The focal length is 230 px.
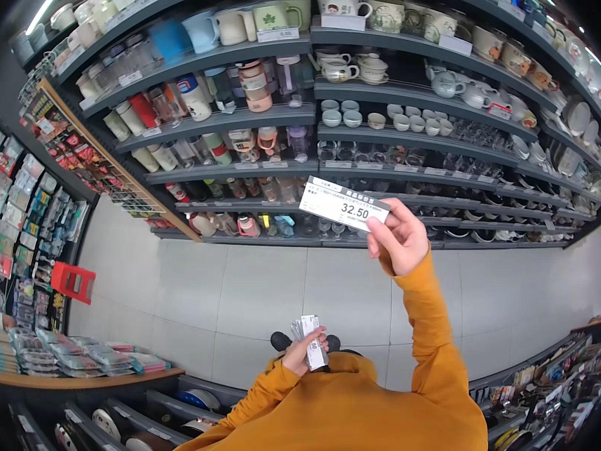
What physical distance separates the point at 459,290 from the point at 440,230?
3.030 ft

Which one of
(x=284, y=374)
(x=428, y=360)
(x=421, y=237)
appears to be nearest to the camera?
(x=421, y=237)

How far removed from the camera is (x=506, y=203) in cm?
96.2

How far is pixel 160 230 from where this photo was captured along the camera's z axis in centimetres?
171.2

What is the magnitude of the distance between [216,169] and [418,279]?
93.9 centimetres

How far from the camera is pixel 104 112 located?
62.5 centimetres

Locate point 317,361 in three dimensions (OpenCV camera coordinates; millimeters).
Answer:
(37, 280, 417)

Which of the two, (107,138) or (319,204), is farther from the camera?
(107,138)

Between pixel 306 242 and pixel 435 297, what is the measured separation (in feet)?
4.427

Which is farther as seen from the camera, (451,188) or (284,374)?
(451,188)

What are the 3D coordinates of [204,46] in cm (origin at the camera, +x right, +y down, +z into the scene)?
(-25.3, -48.9, 44.5)

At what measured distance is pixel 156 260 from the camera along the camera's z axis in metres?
1.747

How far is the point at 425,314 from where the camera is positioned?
0.285m

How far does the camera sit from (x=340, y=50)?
1.819 feet

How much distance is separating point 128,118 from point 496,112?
4.435 feet

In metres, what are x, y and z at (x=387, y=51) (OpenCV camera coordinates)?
(0.325, -0.632, 0.617)

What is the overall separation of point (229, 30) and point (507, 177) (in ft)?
4.352

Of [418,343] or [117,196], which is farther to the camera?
[117,196]

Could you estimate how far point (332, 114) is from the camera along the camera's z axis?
27.75 inches

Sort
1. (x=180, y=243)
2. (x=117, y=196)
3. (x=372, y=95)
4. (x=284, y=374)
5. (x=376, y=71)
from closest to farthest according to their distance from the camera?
(x=284, y=374) < (x=376, y=71) < (x=372, y=95) < (x=117, y=196) < (x=180, y=243)

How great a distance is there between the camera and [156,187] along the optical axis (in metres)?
1.113

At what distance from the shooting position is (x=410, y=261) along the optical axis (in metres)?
0.243

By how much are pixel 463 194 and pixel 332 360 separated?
1.031 meters
